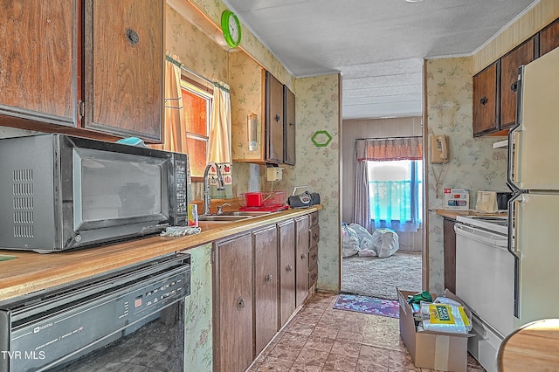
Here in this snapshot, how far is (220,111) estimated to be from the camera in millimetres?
2684

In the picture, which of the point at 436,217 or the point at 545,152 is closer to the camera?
the point at 545,152

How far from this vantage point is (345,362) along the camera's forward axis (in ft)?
7.00

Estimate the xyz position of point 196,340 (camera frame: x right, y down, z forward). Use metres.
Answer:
(-0.36, 0.67, 1.43)

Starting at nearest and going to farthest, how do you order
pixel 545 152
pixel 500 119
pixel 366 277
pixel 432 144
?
pixel 545 152 < pixel 500 119 < pixel 432 144 < pixel 366 277

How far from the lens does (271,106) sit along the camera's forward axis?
3033 millimetres

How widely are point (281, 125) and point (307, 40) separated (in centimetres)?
83

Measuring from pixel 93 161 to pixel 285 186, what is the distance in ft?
9.47

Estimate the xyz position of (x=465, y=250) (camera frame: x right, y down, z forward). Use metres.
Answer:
(1.42, 0.49, 2.51)

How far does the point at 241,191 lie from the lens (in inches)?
127

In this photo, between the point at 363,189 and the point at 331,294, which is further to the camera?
the point at 363,189

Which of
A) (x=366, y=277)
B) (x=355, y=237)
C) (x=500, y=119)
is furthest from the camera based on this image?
(x=355, y=237)

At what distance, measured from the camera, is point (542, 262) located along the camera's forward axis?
1.53m

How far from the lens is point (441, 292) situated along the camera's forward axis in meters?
3.24

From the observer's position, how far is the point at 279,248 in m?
2.40

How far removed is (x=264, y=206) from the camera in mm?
2945

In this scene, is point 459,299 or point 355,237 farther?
point 355,237

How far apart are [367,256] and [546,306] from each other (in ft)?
12.8

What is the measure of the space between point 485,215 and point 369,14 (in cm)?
190

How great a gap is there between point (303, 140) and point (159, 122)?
2.40 m

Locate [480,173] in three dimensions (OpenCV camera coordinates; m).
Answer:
(1.96, -0.12, 3.21)

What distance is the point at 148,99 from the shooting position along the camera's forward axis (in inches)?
58.9

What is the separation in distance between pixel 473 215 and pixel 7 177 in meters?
3.12
